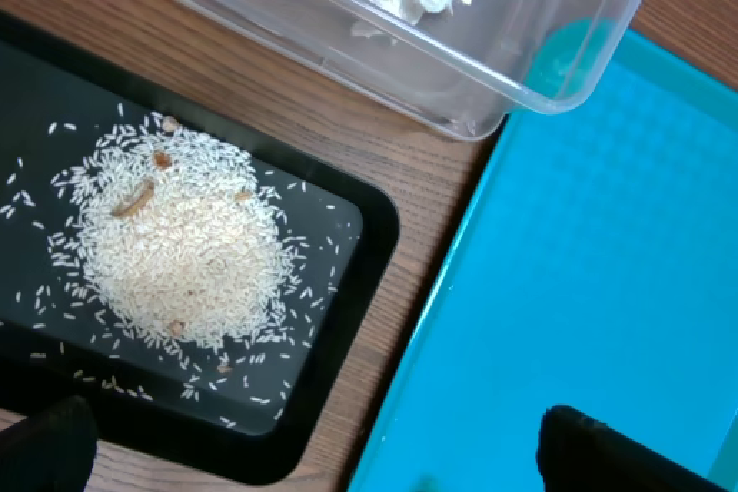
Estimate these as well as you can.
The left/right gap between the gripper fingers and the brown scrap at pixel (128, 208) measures 4in left.
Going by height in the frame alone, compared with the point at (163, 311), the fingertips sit lower.
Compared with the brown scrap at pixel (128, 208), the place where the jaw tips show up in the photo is lower.
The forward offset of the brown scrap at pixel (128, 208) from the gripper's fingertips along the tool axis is 7in.
